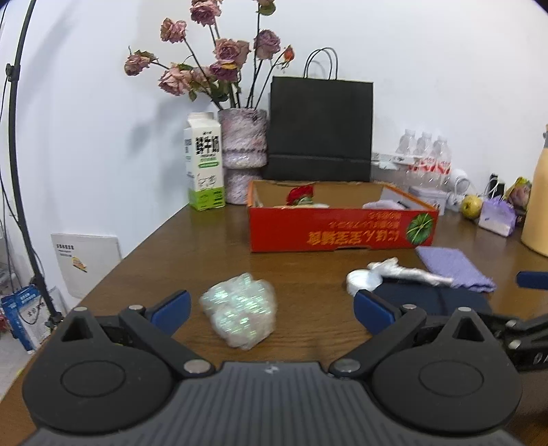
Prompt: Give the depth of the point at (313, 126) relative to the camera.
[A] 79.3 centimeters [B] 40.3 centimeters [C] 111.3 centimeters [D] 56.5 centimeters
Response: [D] 56.5 centimeters

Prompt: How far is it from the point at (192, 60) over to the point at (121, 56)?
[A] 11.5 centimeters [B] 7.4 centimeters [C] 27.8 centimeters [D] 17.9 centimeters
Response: [C] 27.8 centimeters

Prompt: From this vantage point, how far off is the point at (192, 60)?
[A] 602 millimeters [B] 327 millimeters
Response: [A] 602 millimeters

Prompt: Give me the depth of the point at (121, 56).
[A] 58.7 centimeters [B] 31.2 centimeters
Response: [A] 58.7 centimeters

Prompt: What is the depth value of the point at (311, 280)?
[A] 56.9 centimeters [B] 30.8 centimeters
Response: [B] 30.8 centimeters

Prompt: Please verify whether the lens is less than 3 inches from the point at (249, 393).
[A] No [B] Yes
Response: [B] Yes

